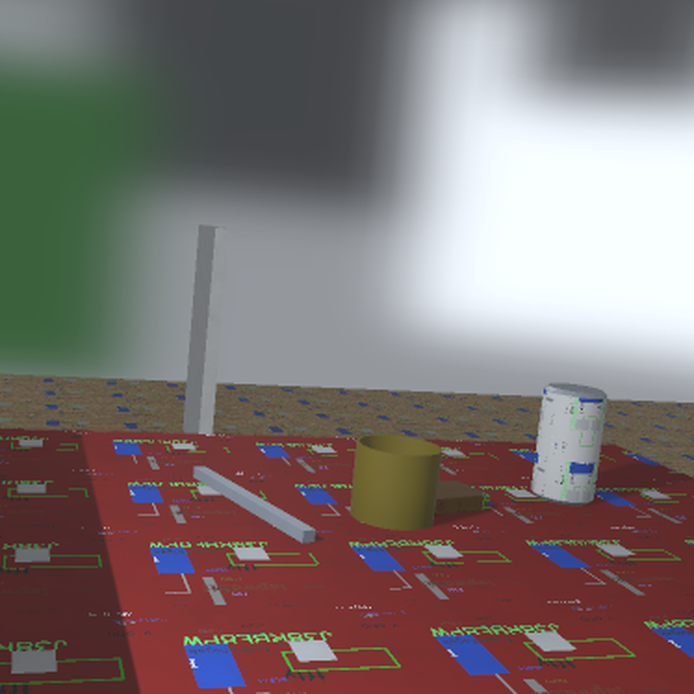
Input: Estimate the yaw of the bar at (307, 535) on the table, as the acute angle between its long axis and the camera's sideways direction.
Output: 54°
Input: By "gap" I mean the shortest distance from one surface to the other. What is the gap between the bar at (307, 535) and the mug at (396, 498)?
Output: 3 inches
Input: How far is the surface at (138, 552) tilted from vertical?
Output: 90°
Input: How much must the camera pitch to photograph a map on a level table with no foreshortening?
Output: 83°
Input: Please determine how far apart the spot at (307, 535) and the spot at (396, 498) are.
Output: 4 inches
